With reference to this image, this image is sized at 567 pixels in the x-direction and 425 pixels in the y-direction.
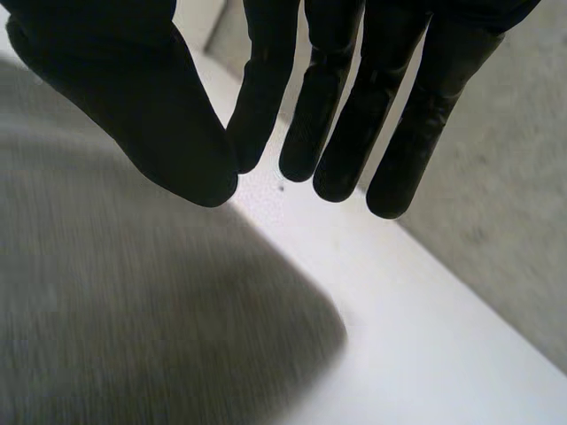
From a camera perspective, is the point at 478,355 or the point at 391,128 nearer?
the point at 478,355

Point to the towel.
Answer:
(134, 336)

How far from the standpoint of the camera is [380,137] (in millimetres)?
643

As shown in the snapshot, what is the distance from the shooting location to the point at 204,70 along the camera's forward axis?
0.78 m

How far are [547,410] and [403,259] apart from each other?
23.7 centimetres

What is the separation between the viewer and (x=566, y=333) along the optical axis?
1.606 feet

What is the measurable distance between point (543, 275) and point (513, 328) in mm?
91

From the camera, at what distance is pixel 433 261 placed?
22.26 inches

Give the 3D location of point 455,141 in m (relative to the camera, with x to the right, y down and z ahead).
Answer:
(0.287, -0.112, 0.568)

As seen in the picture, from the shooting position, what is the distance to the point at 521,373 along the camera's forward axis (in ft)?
1.47

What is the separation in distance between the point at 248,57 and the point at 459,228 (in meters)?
0.60

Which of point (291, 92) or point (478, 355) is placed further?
point (291, 92)

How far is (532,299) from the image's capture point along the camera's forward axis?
0.51 m

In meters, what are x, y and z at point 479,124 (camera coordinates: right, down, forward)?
(0.314, -0.134, 0.546)

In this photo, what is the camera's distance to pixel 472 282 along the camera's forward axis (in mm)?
559

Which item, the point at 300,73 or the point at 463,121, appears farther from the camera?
the point at 300,73

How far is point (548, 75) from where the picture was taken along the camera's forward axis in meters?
0.49

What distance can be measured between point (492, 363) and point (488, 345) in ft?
0.10
